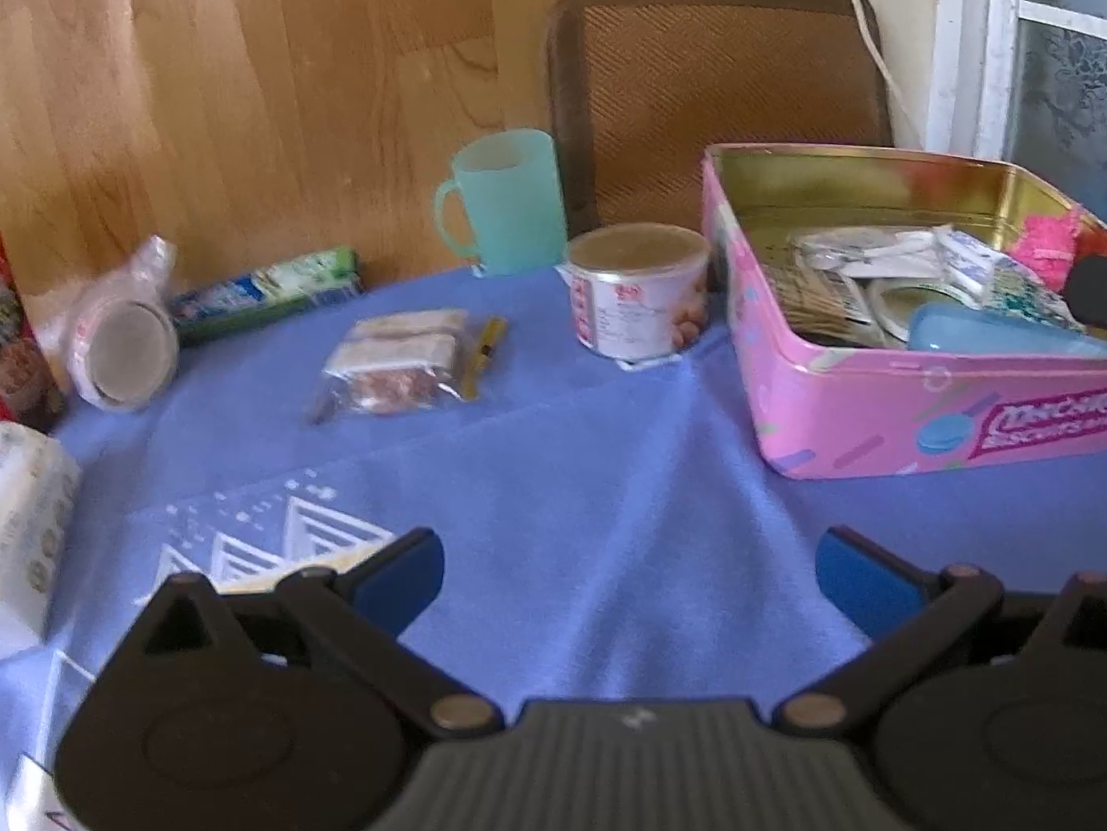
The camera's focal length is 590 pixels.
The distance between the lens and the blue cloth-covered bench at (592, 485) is 25.8 centimetres.
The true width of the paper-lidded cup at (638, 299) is 7.7 centimetres.
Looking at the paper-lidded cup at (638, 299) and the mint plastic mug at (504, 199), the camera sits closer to the paper-lidded cup.
